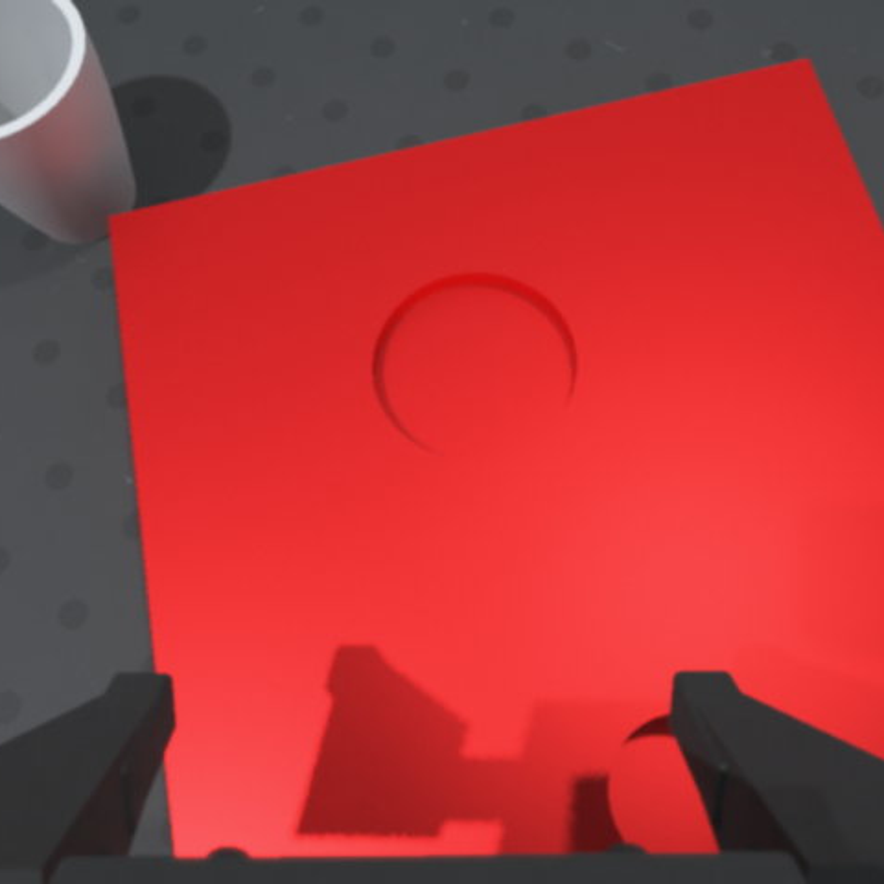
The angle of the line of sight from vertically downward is 20°.
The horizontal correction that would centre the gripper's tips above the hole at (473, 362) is 7.6 cm.
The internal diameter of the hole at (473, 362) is 4.5 cm.
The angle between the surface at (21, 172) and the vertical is 7°.
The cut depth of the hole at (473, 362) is 0.5 cm.
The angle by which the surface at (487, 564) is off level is 0°.
